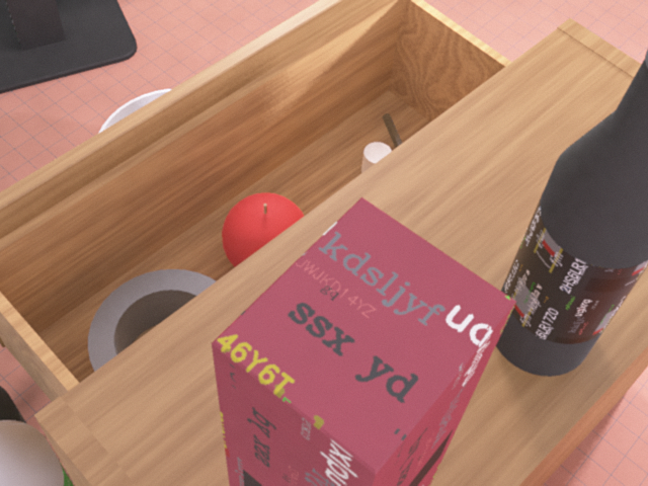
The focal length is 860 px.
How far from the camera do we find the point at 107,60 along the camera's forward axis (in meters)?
1.078

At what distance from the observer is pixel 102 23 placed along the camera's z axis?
43.83 inches

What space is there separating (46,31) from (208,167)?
0.501 meters

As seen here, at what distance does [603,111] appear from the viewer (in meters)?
0.607

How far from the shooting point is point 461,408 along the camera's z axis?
0.327 meters

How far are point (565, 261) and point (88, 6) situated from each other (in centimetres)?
90.2

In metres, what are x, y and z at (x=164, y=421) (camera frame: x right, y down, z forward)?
(-0.086, 0.096, 0.462)

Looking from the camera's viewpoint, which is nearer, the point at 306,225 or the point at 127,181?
the point at 306,225

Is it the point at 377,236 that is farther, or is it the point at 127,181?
the point at 127,181

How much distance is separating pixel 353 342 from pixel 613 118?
0.556 feet

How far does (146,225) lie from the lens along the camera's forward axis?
678mm

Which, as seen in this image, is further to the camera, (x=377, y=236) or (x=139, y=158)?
(x=139, y=158)

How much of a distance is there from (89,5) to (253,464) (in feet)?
3.106

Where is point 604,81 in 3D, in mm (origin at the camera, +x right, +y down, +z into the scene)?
(206, -118, 624)

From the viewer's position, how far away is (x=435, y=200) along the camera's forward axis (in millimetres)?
555

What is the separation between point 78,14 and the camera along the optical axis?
44.12 inches

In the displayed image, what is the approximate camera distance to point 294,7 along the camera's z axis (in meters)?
1.164

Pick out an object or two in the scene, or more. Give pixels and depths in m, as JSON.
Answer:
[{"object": "bottle", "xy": [614, 197], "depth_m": 0.364}]
